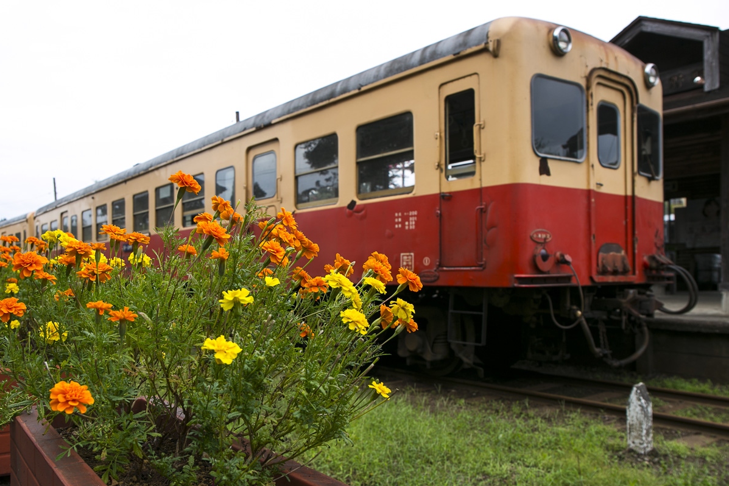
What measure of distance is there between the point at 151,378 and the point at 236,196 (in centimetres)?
643

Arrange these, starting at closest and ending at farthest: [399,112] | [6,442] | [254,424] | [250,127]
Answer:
[254,424] → [6,442] → [399,112] → [250,127]

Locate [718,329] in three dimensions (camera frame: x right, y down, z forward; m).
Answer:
(4.04, 0.99, 6.29)

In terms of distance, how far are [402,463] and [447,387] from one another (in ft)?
9.20

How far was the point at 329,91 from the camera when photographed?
6.47 m

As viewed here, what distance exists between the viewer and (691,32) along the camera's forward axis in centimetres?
997

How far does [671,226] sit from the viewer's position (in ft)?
57.4

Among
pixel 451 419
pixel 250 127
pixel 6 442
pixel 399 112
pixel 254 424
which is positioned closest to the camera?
pixel 254 424

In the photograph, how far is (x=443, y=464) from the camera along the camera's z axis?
345cm

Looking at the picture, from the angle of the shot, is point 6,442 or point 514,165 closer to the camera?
point 6,442

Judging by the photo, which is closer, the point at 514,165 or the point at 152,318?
the point at 152,318

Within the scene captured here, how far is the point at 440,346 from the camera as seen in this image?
6.16 meters

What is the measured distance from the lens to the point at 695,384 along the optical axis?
613cm

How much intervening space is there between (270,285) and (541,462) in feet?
9.13

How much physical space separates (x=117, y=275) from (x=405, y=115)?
4.14 meters

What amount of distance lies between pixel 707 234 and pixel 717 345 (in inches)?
463

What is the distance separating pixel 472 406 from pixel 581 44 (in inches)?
143

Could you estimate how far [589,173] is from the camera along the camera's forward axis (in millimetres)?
5439

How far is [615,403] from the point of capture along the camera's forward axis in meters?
5.37

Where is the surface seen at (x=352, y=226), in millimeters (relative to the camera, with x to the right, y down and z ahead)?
(-126, -177, 6105)

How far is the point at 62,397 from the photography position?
127 centimetres

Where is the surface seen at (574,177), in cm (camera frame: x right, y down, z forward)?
(200, -63, 530)

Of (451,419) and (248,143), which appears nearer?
(451,419)
